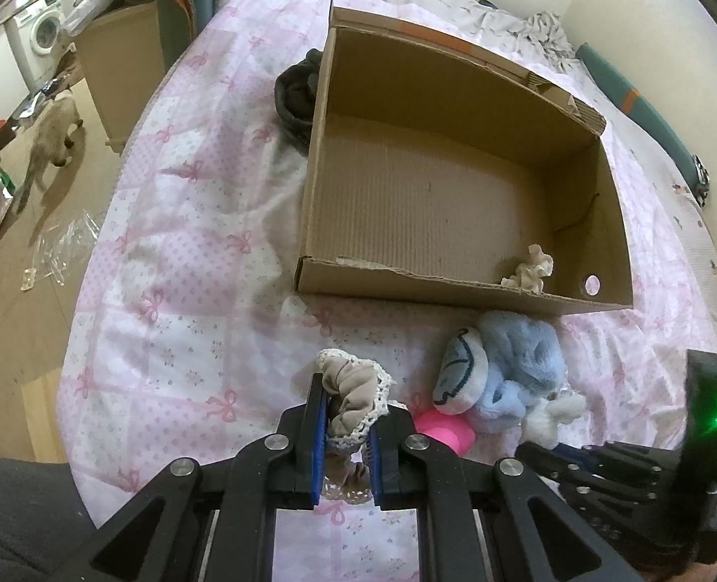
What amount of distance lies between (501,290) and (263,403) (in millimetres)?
159

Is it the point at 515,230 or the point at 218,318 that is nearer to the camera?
the point at 218,318

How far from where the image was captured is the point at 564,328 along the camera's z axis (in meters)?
0.267

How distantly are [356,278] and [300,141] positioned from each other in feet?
0.642

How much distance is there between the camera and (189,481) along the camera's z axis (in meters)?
0.057

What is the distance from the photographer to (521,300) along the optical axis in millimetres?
181

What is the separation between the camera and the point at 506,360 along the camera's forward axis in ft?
0.648

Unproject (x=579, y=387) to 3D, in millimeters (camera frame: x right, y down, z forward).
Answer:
(213, 90, 231)

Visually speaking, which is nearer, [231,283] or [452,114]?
[231,283]

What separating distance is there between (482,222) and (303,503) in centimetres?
28.3

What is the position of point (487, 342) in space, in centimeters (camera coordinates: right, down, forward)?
(9.0, 3.5, 20.1)

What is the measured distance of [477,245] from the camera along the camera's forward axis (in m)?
0.273

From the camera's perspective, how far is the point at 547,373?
180 millimetres

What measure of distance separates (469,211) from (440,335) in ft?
0.427

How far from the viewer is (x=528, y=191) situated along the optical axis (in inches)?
12.13

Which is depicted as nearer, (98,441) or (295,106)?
(98,441)

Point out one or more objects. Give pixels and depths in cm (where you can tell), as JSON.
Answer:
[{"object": "cardboard box", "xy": [318, 170]}, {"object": "beige lace-trimmed scrunchie", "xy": [353, 395]}, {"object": "bed", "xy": [172, 281], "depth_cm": 19.5}]

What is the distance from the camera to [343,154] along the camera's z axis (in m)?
0.261
